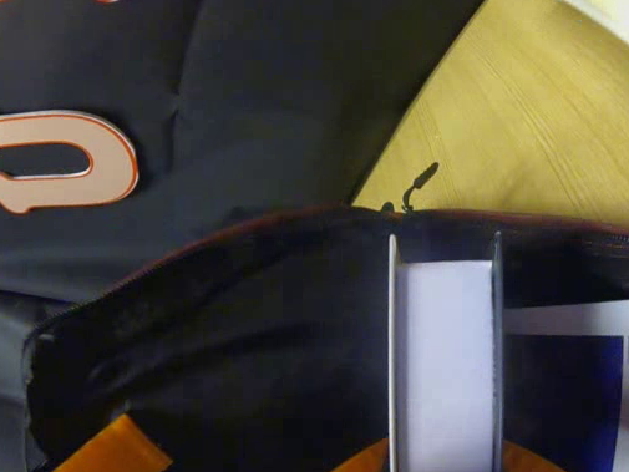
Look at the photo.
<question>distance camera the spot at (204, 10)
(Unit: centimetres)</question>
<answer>34.6 cm</answer>
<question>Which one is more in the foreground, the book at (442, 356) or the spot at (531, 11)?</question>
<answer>The book at (442, 356)</answer>
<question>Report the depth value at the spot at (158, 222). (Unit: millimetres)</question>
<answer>710 mm</answer>
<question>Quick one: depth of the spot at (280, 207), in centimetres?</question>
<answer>71.0 cm</answer>
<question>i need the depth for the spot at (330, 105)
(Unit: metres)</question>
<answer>0.503 m</answer>
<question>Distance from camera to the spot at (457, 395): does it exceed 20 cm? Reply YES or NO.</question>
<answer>NO</answer>
